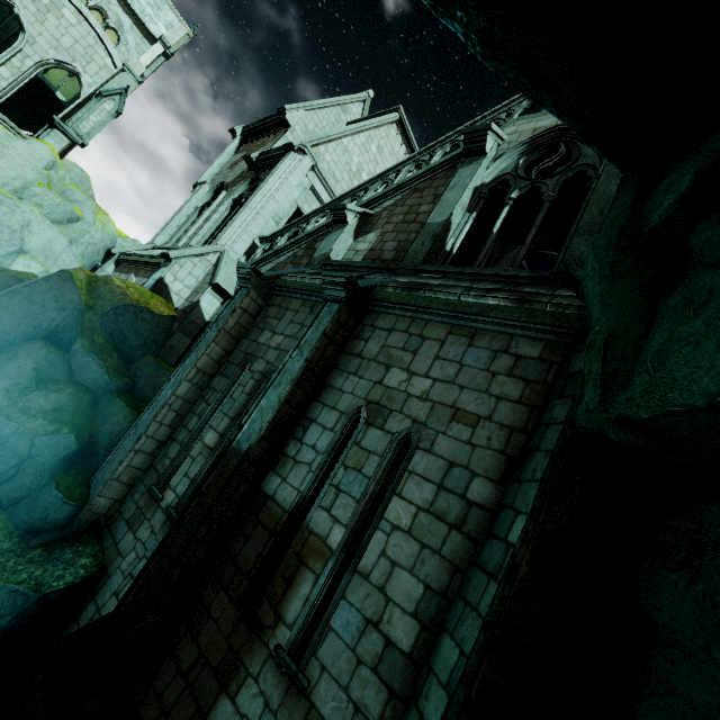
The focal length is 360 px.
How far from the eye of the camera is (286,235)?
1247 cm

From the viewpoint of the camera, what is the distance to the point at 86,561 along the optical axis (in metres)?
6.41

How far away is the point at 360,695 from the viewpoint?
3.66m

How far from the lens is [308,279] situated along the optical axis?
800cm

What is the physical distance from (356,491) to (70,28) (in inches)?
1092

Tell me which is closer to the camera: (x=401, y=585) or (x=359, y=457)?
(x=401, y=585)

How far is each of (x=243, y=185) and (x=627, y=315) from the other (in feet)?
53.2

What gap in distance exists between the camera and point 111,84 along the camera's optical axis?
1842 cm

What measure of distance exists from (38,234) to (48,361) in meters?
10.00

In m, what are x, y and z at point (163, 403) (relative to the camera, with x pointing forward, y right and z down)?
(7.48, -4.08, 0.90)

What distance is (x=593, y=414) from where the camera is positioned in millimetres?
3285

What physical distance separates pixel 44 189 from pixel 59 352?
11451 millimetres

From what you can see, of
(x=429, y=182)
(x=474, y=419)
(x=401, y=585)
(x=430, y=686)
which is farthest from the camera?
(x=429, y=182)

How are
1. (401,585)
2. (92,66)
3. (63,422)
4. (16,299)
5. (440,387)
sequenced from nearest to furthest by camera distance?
(401,585) → (440,387) → (63,422) → (16,299) → (92,66)

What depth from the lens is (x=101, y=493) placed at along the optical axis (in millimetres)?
6953

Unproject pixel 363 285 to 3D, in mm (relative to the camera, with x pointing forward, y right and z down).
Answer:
(6551, 72, -1361)

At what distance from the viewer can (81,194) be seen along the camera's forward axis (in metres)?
15.7

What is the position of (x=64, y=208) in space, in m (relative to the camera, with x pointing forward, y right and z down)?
(14.57, -11.95, -6.12)

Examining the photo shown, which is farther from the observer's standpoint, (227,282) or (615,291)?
(227,282)

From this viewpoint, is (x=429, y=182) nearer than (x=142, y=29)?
Yes

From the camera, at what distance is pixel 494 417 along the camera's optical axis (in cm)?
452

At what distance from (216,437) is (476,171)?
8.21 meters

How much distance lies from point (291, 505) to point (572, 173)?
27.7 ft
